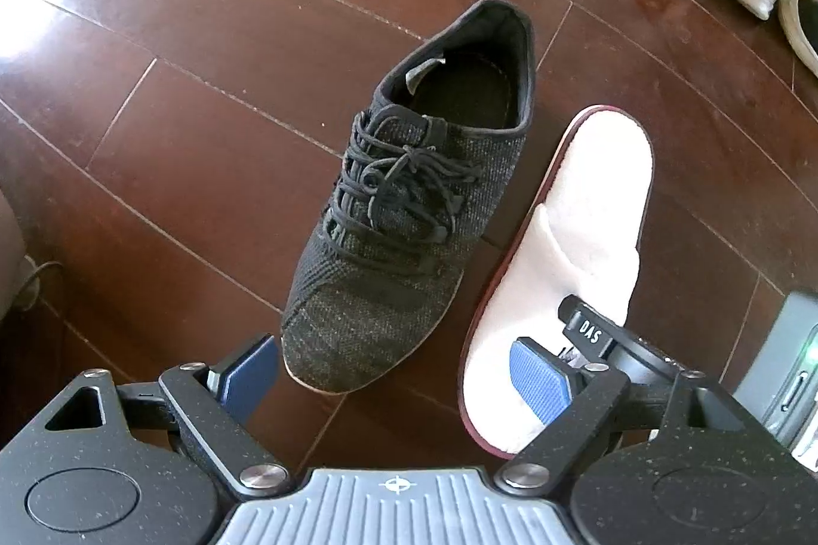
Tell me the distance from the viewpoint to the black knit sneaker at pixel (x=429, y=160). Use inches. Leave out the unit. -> 9.2
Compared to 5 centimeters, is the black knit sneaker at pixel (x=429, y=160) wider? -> Yes
